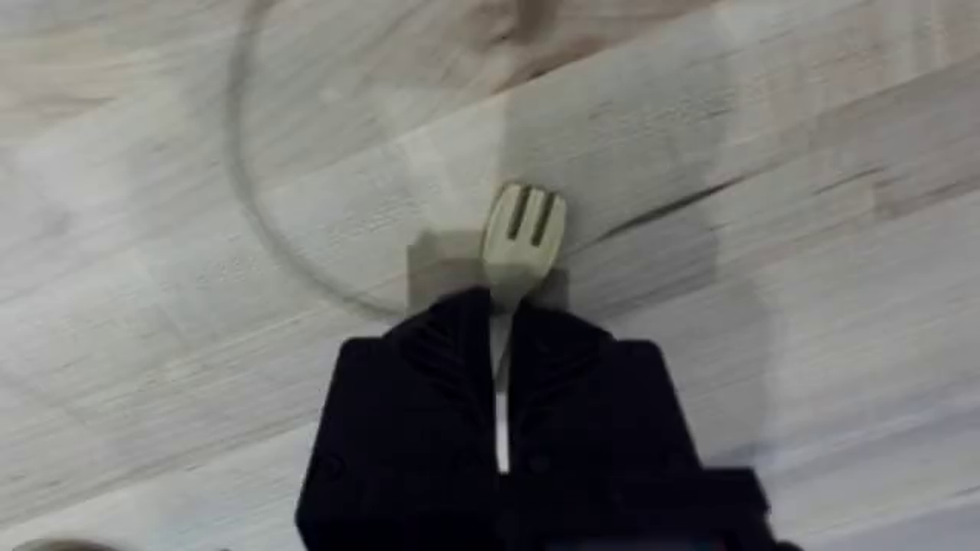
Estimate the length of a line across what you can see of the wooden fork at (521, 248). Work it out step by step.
Actual span ≈ 2.7 cm
Edges: (483, 236), (556, 259)
Span in the image = √((556 − 483)² + (259 − 236)²) = 77 px
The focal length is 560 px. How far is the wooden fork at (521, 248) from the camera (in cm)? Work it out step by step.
Depth = focal length × actual span ÷ span in the image = 560 × 2.7 ÷ 77 = 19.6 cm
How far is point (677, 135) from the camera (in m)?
0.183
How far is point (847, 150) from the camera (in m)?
0.185
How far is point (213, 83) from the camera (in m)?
0.176
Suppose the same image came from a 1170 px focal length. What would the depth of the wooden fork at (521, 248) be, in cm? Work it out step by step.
Depth = focal length × actual span ÷ span in the image = 1170 × 2.7 ÷ 77 = 41.0 cm
